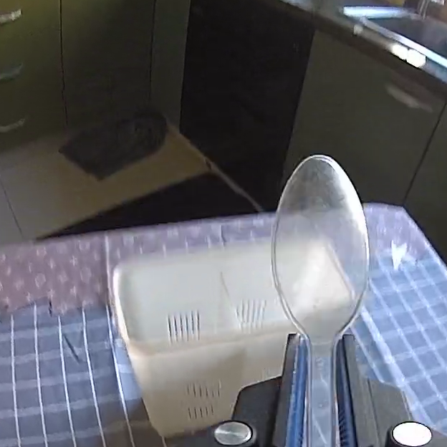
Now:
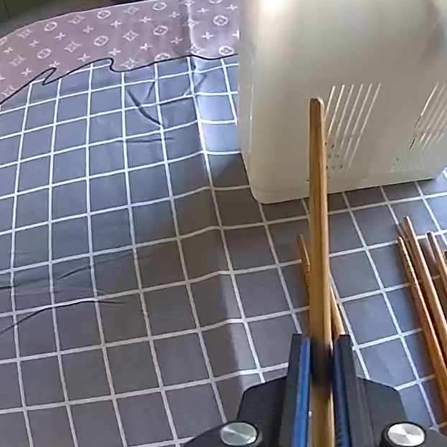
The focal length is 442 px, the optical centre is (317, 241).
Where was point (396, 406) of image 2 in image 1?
on the gripper
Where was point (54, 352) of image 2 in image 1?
out of view
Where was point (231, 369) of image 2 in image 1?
out of view
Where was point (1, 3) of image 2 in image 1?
out of view
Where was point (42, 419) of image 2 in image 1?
out of view
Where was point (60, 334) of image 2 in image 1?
out of view
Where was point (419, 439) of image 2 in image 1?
on the gripper
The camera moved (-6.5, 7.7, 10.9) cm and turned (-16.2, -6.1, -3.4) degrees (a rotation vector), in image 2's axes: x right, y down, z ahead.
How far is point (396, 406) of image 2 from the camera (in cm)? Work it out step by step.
Same point in image 1: it moves with the camera, so can't triangulate
Estimated depth ≈ 9.2 cm
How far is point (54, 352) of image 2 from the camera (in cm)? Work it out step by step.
Same point in image 1: out of view, so can't triangulate
Estimated depth ≈ 19.9 cm
